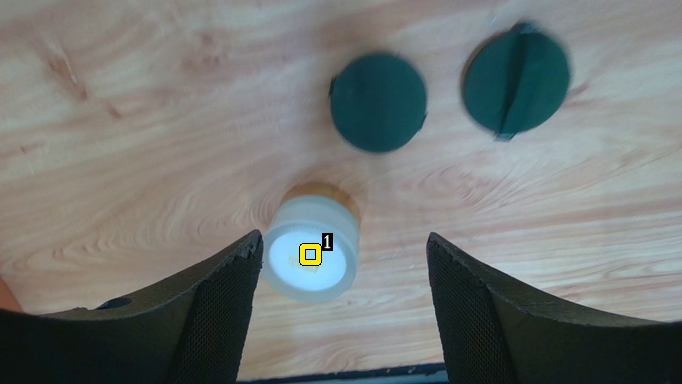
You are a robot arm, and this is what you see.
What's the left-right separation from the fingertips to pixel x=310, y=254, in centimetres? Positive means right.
-1.8
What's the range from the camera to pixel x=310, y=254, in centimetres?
18.8
